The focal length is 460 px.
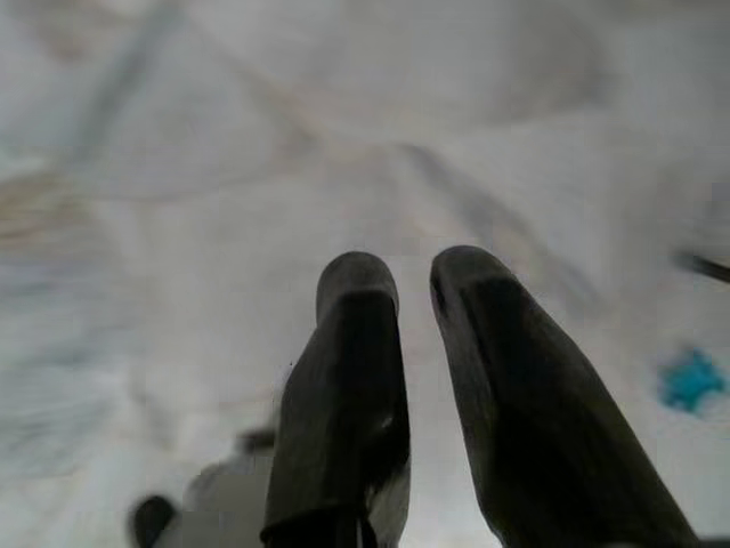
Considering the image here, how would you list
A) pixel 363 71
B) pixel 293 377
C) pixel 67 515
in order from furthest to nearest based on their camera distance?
pixel 363 71 > pixel 67 515 > pixel 293 377

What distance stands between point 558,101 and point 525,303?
86.3cm

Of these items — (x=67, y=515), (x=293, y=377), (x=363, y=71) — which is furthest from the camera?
(x=363, y=71)

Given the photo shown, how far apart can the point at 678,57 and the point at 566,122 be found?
0.811 feet

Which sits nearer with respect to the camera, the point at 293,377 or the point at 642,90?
the point at 293,377

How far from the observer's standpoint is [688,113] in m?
0.82

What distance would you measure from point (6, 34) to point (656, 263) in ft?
3.97

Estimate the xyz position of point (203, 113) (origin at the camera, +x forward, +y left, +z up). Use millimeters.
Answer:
(803, 284, 269)

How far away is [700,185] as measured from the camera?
2.632 ft

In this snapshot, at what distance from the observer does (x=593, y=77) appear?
0.82 metres

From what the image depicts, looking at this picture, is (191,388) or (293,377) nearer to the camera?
(293,377)

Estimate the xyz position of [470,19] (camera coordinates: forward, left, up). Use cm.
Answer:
(83.1, -18.9, 44.8)

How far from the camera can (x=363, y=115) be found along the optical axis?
2.587ft

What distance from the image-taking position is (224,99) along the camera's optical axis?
0.81 meters

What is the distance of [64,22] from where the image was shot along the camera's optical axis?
831 millimetres

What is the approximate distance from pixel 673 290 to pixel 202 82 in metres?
0.88

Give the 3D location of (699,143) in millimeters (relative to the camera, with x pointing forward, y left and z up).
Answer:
(812, -592, 220)

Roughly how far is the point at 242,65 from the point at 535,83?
0.52 m

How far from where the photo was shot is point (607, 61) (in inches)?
32.64

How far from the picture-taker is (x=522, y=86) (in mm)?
817

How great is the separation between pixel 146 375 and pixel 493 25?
0.83m

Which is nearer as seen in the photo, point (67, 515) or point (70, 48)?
point (67, 515)

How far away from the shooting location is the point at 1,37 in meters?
0.83
